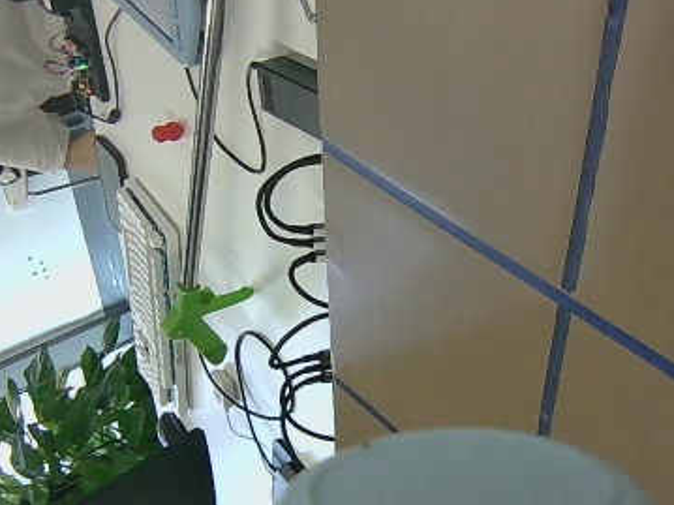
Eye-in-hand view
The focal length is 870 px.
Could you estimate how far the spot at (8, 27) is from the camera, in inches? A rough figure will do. The spot at (8, 27) sits about 56in away.
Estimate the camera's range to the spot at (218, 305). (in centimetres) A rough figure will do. Maybe 103cm.
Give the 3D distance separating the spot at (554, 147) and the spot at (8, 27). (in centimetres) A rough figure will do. About 118cm apart.
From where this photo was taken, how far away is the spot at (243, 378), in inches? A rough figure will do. Roughly 46in from the viewpoint.
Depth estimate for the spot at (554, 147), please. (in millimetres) That's 462mm.
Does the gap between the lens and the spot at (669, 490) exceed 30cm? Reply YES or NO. YES
